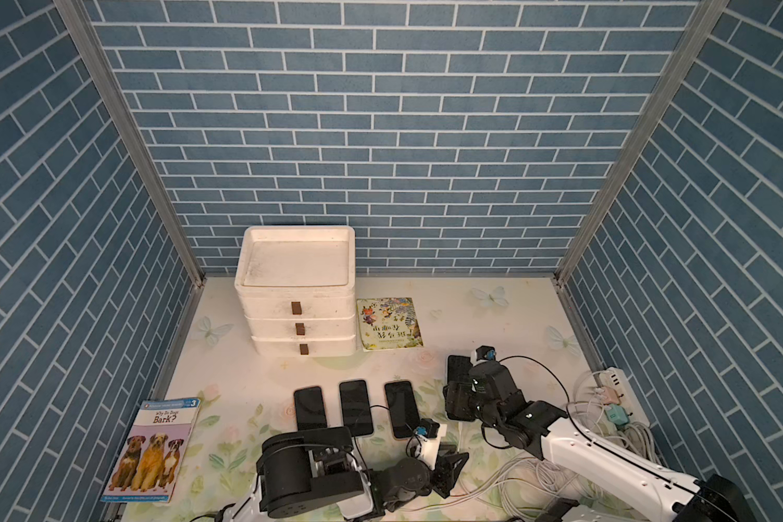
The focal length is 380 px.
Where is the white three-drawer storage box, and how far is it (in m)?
(295, 286), 0.864 m
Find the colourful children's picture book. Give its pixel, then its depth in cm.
(387, 323), 111.2 cm
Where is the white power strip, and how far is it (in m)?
(616, 378), 0.979 m
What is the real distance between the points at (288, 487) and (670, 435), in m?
0.853
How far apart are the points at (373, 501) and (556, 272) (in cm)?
98.5
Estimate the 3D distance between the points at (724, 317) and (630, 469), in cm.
44.2
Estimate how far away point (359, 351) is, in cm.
104.7
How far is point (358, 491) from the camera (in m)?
0.498
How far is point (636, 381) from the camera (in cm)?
95.0
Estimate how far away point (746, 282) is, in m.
0.669
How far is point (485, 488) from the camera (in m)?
0.815
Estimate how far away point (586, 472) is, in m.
0.531
